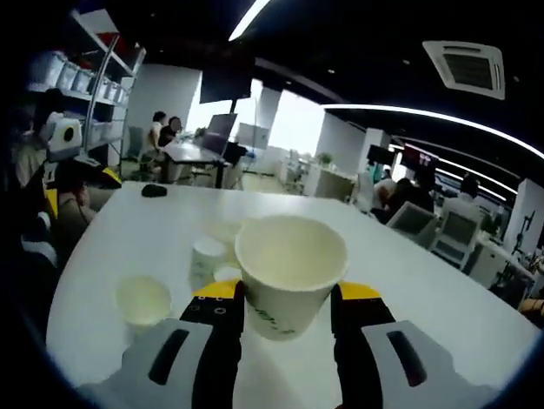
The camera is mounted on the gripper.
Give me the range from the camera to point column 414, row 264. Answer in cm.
48.8 cm.
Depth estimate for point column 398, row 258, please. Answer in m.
0.518 m.
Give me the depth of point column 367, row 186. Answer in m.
2.267 m.
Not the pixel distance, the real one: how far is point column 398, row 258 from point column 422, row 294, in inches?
7.9 in.
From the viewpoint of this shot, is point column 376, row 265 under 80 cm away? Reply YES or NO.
YES.
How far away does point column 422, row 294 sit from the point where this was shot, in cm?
32.9 cm.
